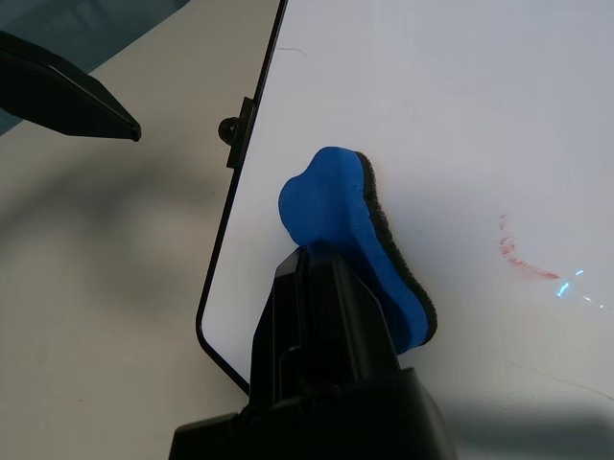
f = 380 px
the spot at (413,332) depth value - 10.6 centimetres
